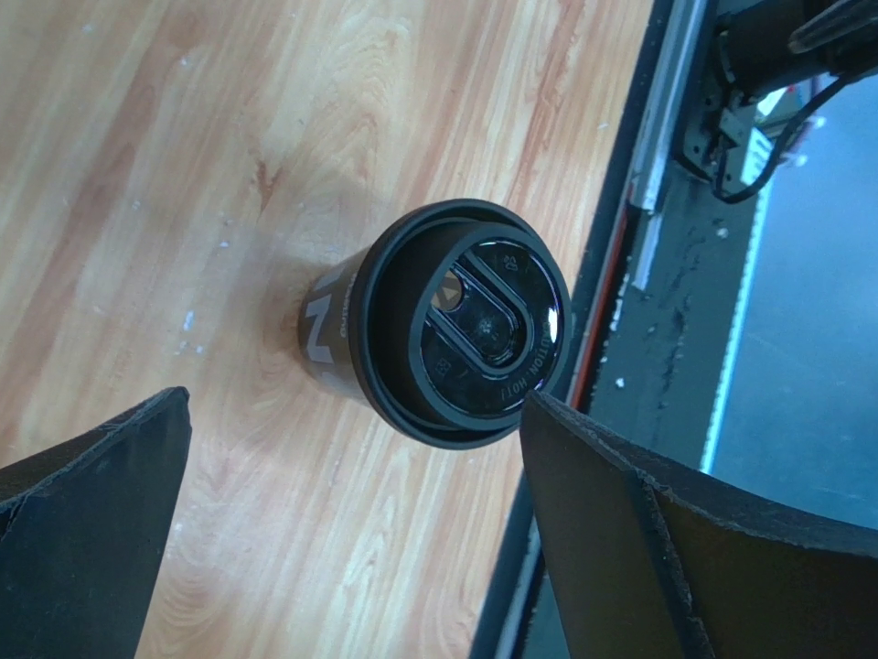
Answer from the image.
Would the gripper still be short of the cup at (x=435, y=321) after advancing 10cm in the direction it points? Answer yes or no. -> No.
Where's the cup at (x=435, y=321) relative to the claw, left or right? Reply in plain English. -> From the hand's current position, the cup at (x=435, y=321) is to the right.
